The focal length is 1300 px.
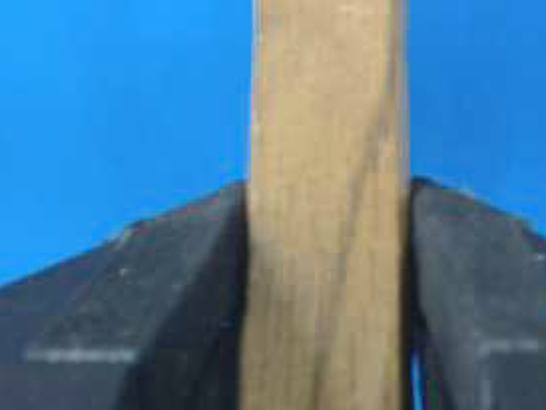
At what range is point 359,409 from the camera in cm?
12.8

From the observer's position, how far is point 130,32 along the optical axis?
0.291m

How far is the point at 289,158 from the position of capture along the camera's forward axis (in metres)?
0.135

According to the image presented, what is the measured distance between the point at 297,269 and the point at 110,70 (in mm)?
165

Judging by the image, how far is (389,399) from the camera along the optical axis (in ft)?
0.420

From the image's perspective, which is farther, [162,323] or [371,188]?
[371,188]

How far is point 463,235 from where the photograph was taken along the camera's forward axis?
0.375 feet

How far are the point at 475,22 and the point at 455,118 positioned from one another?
23mm

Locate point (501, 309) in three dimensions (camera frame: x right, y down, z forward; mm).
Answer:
(16, 7, 92)

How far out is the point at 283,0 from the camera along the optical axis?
13.8 centimetres

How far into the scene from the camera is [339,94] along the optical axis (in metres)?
0.135

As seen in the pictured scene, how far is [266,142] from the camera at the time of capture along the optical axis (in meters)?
0.135

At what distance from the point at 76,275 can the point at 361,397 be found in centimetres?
3.8

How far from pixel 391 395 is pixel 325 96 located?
32 mm

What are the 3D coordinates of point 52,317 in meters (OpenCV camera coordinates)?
(-0.015, 0.008, 0.091)

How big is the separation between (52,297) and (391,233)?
4.5 cm

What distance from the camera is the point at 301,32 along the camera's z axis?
13.7 centimetres

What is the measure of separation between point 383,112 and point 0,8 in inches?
7.31

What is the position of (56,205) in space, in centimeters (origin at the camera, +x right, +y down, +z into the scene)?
(-4.6, 0.0, 27.9)
